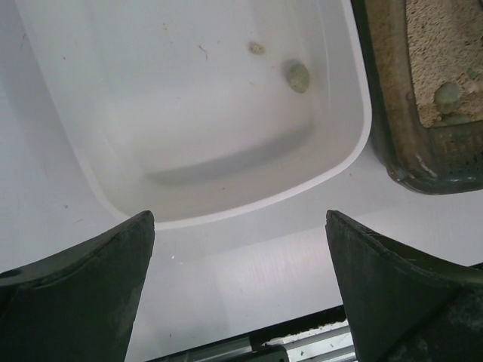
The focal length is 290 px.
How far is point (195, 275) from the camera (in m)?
0.361
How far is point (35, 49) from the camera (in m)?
0.247
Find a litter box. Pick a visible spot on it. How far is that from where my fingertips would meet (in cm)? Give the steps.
Where the fingertips would meet: at (239, 218), depth ≈ 14.9 cm
Litter box: at (189, 126), depth ≈ 34.1 cm
Ahead = object depth − fingertip depth = 34.1 − 14.9 = 19.2 cm
Right of the fingertips ≈ -6.1 cm
Down from the fingertips ≈ -8.3 cm
Distance = √(ahead² + right² + down²) = √(19.2² + (-6.1)² + (-8.3)²) = 21.8 cm
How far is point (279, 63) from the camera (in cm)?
34.3
